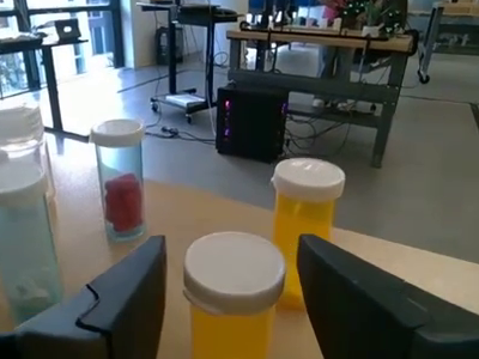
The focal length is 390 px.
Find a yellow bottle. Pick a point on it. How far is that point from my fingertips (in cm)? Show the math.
Where the fingertips would meet: at (239, 248), depth: about 10.9 cm
Yellow bottle: at (232, 262), depth: about 10.0 cm
Ahead = object depth - fingertip depth = 10.0 - 10.9 = -0.9 cm
Right of the fingertips: about -0.3 cm
Down from the fingertips: about 0.2 cm
Total distance = sqrt(ahead^2 + right^2 + down^2) = sqrt((-0.9)^2 + (-0.3)^2 + 0.2^2) = 1.0 cm
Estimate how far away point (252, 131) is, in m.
2.760
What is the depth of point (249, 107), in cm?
269.2
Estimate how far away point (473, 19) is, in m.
5.057
